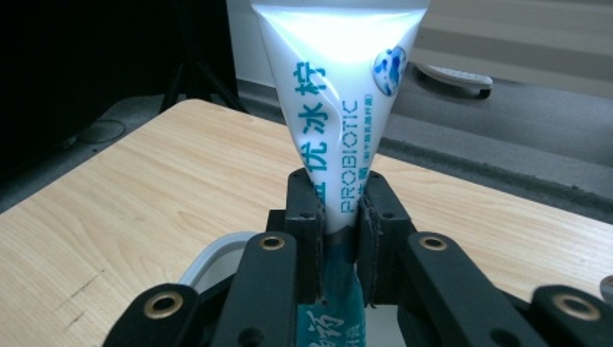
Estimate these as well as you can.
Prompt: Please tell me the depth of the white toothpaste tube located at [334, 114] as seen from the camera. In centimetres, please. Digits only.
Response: 8.0

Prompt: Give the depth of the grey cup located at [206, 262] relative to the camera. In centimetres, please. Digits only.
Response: 15.0

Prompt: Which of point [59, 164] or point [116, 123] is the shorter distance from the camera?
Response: point [59, 164]

